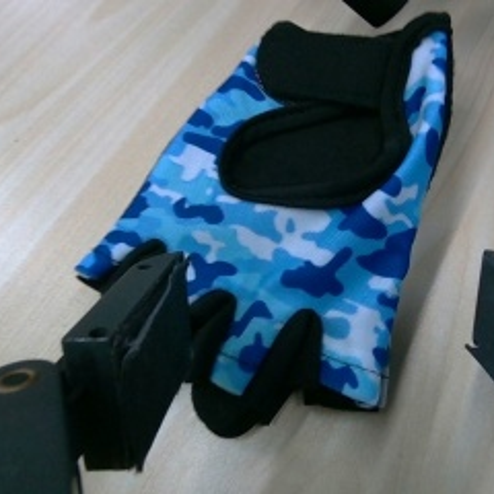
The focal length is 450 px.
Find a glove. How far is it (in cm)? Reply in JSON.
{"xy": [280, 192], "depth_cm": 11.8}
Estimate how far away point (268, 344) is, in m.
0.11
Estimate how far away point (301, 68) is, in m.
0.14
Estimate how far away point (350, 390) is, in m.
0.10
